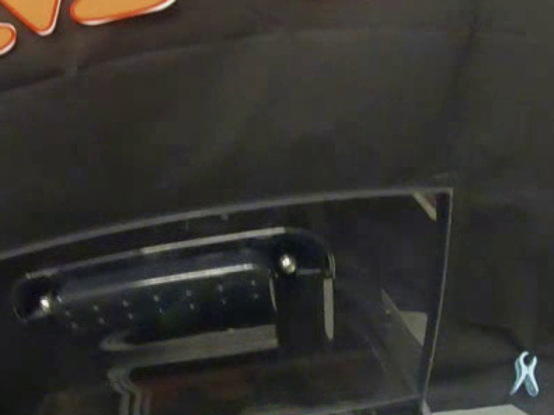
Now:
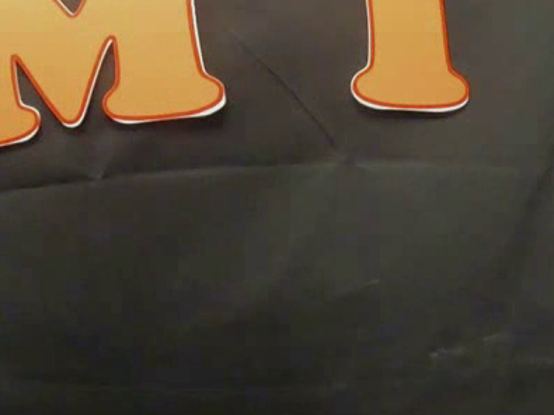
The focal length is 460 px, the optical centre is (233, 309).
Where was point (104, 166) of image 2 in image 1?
[77, 60]
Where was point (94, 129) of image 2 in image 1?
[65, 33]
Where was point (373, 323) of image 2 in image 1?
[331, 169]
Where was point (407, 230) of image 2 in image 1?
[349, 87]
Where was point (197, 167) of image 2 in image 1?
[158, 51]
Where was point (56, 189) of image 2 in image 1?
[38, 87]
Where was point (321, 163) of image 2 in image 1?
[265, 36]
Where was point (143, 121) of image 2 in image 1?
[107, 20]
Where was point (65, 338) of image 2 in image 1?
[61, 216]
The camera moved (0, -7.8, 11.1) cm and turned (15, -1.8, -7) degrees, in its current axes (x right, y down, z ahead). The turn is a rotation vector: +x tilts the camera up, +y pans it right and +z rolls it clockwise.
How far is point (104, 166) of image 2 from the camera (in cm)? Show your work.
In image 1: (77, 60)
Lens distortion: too large to triangulate
Depth ≈ 60.0 cm
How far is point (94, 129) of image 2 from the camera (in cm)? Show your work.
In image 1: (65, 33)
Lens distortion: too large to triangulate
Depth ≈ 57.2 cm
